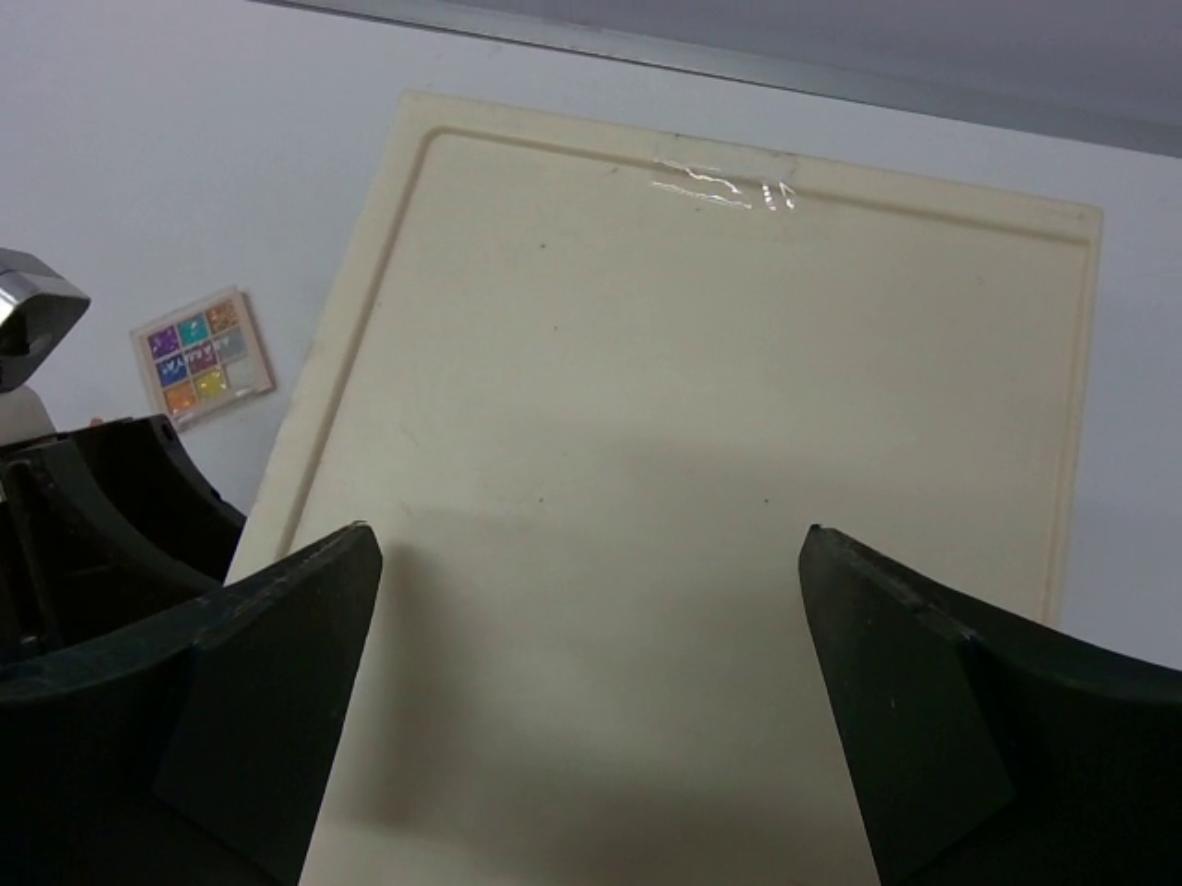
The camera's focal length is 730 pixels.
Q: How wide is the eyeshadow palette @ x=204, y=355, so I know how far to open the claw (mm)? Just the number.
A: 77
